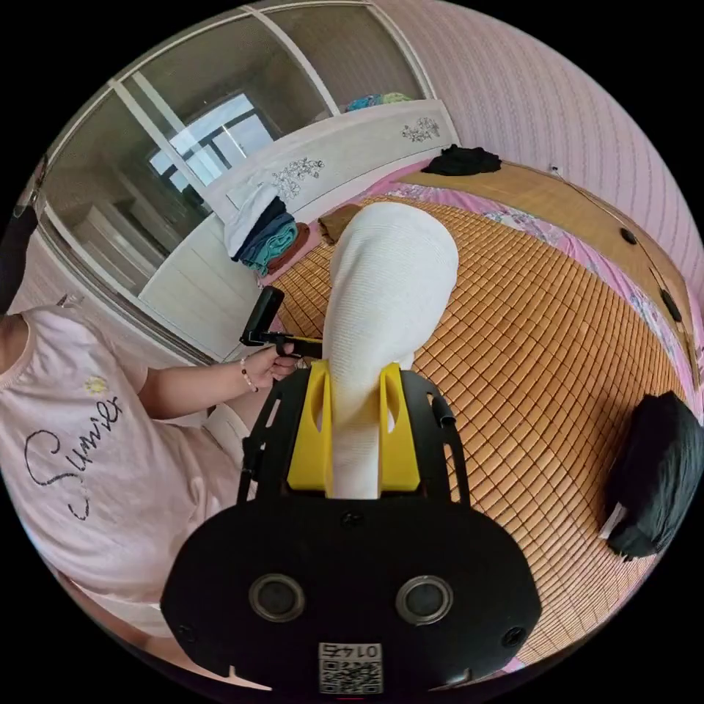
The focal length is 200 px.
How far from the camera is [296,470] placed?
6.2 centimetres

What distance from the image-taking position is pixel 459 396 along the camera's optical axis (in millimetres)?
357

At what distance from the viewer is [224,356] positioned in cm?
158.6

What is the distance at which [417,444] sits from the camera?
0.070m

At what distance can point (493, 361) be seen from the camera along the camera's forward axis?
361 mm

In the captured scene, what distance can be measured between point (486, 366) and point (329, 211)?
3.778ft

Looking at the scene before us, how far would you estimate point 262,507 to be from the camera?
0.046 m

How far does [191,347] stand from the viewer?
133.3 cm

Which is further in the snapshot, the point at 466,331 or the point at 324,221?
the point at 324,221

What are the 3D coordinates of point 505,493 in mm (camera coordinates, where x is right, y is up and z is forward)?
(252, -221, 242)

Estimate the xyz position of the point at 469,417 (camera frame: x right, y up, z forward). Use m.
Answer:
(0.210, -0.103, 0.331)

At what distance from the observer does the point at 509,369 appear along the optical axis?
0.341 metres

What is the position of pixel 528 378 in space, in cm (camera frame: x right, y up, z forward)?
(34.3, -3.6, 31.6)

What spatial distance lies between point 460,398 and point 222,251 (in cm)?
145.2

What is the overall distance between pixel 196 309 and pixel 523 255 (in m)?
1.795

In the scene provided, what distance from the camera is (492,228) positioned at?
53.2 centimetres

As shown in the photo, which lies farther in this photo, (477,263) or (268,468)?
(477,263)

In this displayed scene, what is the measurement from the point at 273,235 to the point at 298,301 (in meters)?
0.325

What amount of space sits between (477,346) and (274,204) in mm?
854

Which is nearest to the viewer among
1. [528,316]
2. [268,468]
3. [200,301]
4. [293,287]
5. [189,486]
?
[268,468]

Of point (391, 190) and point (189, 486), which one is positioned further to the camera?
point (391, 190)

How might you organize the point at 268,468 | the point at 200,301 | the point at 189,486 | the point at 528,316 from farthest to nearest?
the point at 200,301 > the point at 528,316 > the point at 189,486 > the point at 268,468

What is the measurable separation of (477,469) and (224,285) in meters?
1.601
